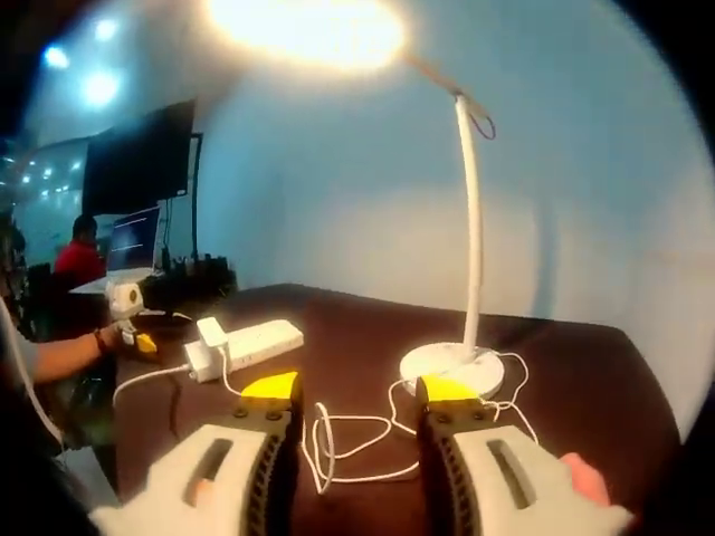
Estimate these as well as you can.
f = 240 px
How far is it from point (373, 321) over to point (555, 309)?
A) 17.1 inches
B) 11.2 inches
A)
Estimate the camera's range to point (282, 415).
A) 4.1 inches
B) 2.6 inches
B)
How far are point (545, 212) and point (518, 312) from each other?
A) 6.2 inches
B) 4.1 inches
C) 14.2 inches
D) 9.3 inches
D)
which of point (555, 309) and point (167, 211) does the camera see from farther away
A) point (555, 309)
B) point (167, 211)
B)
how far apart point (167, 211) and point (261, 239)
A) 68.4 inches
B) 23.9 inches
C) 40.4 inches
A)
